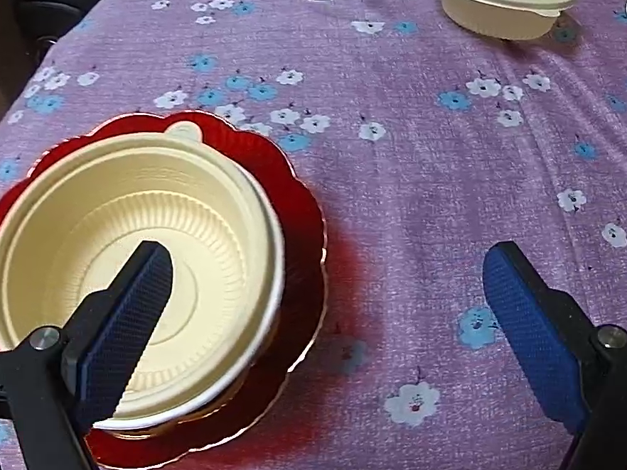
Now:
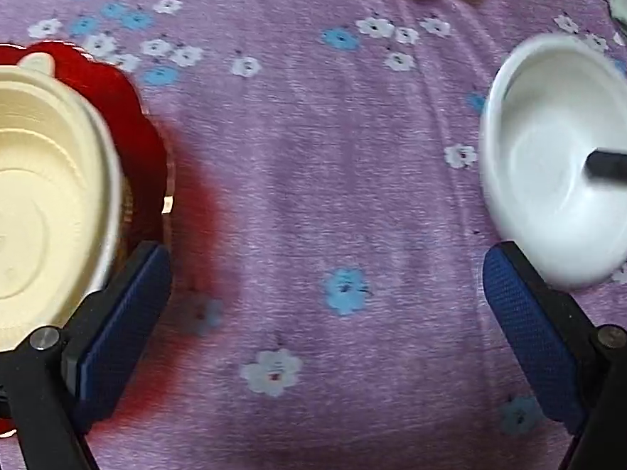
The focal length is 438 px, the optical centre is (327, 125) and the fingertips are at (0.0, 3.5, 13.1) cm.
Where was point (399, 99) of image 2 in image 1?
[513, 152]
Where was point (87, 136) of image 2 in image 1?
[247, 198]
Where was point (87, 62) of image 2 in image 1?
[231, 131]
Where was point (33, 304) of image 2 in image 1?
[183, 350]
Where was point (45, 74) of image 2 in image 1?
[195, 141]
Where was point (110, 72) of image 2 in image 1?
[254, 139]
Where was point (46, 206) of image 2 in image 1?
[194, 261]
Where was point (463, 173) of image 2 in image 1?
[574, 215]
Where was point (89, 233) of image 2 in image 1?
[255, 287]
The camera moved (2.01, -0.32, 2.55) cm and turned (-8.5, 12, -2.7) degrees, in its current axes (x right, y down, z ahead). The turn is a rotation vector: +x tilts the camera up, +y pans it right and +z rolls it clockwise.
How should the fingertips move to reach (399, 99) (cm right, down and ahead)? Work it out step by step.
Same point in image 1: (513, 152)
Lens distortion: too large to triangulate
Depth by eye ≈ 27.5 cm
Right of the camera = (x - centre x) * depth / focal length = (399 - 327) * 27.5 / 438 = 4.5 cm
Down from the camera = (y - centre y) * depth / focal length = (99 - 125) * 27.5 / 438 = -1.6 cm
Offset = (right, down, depth) - fingertips = (4.5, -1.6, 27.5) - (0.0, 3.5, 13.1) = (4.5, -5.1, 14.4) cm
Between the fingers? no
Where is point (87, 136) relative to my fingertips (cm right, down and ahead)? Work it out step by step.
Same point in image 1: (247, 198)
Lens distortion: too large to triangulate
Depth by eye ≈ 15.1 cm
Right of the camera ≈ -9.3 cm
Down from the camera ≈ 0.4 cm
Offset = (right, down, depth) - fingertips = (-9.3, 0.4, 15.1) - (0.0, 3.5, 13.1) = (-9.3, -3.1, 2.0) cm
Between the fingers? no
